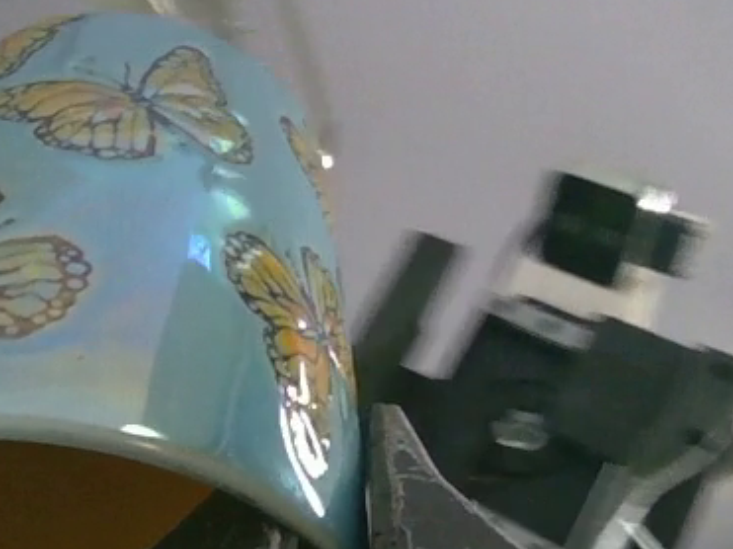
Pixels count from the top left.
From the camera, how far is the point at (x=56, y=66) in m?
about 0.131 m
Depth of the point at (x=477, y=103) from the viewer in m?
about 0.794 m
Which is nearer in depth, the point at (x=170, y=226) or the point at (x=30, y=470)?
the point at (x=170, y=226)
How far does the point at (x=502, y=186) sit from the point at (x=170, y=226) in m?
about 0.721 m
